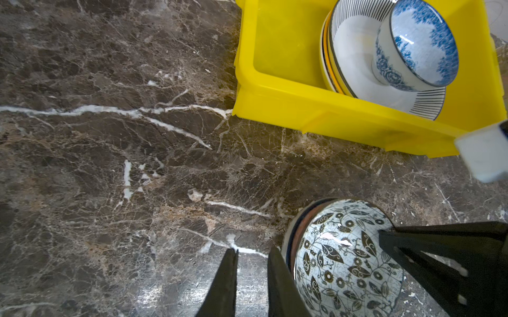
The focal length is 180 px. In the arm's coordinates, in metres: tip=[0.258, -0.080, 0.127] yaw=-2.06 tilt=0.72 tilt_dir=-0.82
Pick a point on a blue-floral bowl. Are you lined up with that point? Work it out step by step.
Blue-floral bowl: at (415, 62)
Where the gripper would land if it went straight down: (221, 227)
Gap right in the picture ≈ 0.277 m
Gap up in the picture ≈ 0.220 m
Picture right, in the arm's axes = (cos(yaw), sin(yaw)) = (cos(-2.06), sin(-2.06)) = (-0.470, -0.883)
Picture up, in the arm's axes = (-sin(yaw), cos(yaw)) = (0.883, -0.470)
Move = gap right · picture right + gap up · picture up = 0.277 · (-0.470, -0.883) + 0.220 · (0.883, -0.470) = (0.064, -0.348) m
Goal = tip + move = (0.258, -0.080) + (0.064, -0.348) = (0.322, -0.428) m
Distance to move = √(0.064² + (-0.348)²) = 0.354 m
Lined up (within 0.02 m)? 0.354 ≥ 0.02, so no
